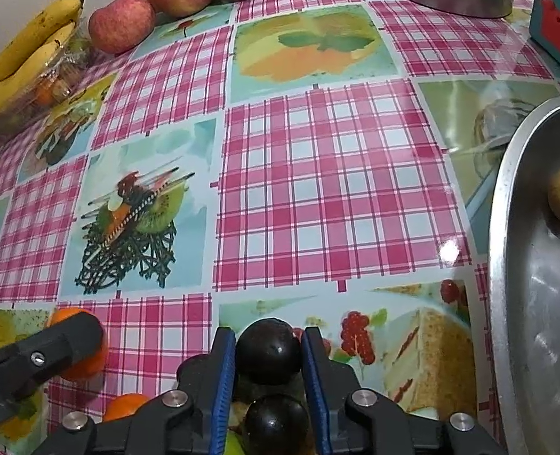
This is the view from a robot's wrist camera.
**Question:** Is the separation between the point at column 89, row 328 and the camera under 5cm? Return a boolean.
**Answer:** false

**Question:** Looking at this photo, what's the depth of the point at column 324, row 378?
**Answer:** 8cm

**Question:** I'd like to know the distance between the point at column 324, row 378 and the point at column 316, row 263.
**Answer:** 7cm

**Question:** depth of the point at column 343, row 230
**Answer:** 15cm

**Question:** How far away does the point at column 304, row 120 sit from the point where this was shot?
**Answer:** 18cm

